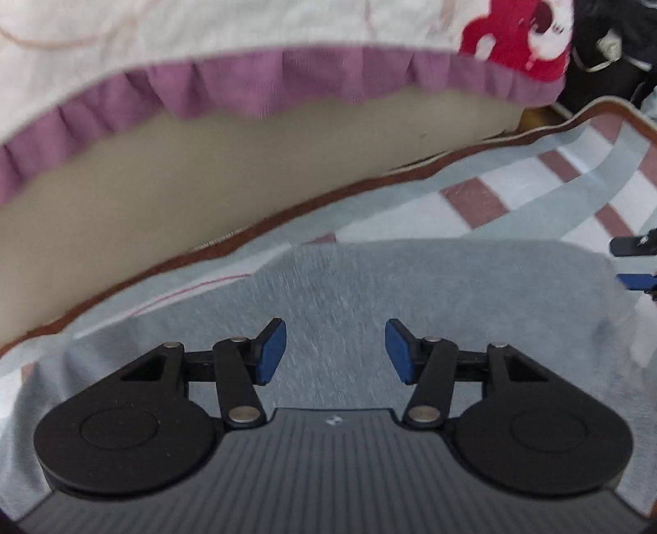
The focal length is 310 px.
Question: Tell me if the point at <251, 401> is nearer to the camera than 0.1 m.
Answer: Yes

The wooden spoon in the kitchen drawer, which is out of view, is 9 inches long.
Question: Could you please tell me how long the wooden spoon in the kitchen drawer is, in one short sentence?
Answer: The wooden spoon is 9 inches long.

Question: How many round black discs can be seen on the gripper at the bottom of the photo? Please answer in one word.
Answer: Two

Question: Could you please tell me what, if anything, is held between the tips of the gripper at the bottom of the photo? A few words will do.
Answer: Nothing, its jaws are open.

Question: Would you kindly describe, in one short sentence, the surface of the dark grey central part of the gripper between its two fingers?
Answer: It is covered in fine parallel ridges.

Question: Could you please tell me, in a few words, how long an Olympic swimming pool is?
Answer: 50 metres long

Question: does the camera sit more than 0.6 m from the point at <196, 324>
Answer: No

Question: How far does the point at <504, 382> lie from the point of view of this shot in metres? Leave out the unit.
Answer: 0.073

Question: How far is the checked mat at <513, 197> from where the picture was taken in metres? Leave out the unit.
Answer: 0.386

